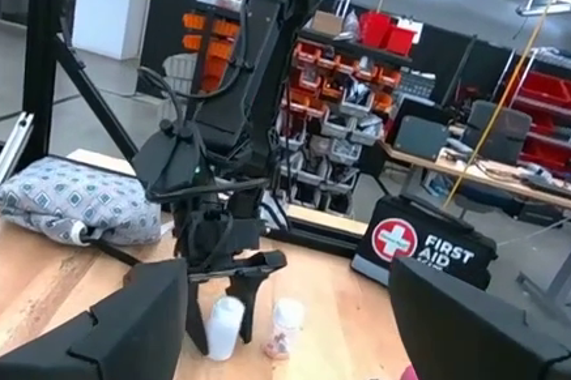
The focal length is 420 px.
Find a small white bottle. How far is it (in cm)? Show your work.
Pixel: (289, 310)
Opposite edges: (278, 358), (292, 299)
Size in pixels = √((292 − 278)² + (358 − 299)²) = 61 px
True size ≈ 6.6 cm
Distance from the camera = focal length × true size ÷ size in pixels = 420 × 6.6 ÷ 61 = 45.4 cm
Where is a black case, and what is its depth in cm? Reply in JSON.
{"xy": [417, 231], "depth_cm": 61.8}
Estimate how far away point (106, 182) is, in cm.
59.7
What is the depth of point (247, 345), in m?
0.466
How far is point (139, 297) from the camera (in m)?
0.080
